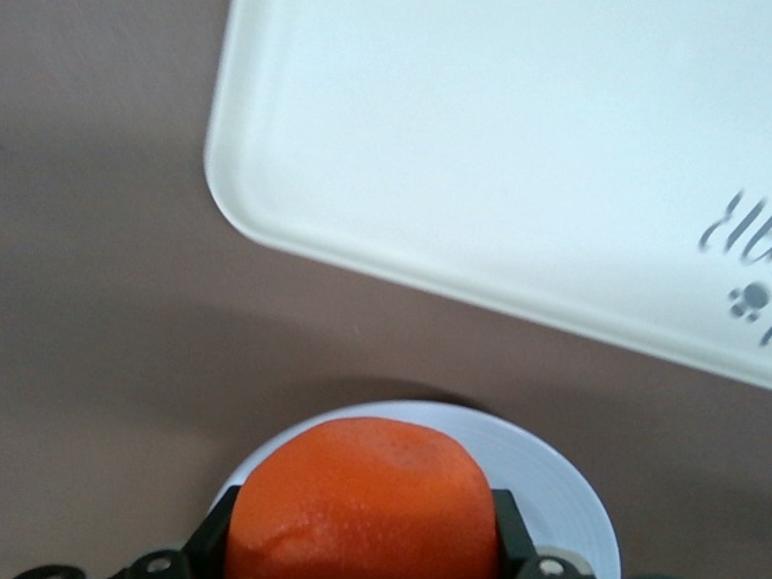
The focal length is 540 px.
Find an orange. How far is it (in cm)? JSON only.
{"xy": [363, 531], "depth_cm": 11.4}
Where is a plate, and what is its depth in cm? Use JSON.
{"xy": [562, 510], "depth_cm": 27.1}
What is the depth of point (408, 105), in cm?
23.6
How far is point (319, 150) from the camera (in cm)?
24.2
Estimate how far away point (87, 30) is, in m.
0.23
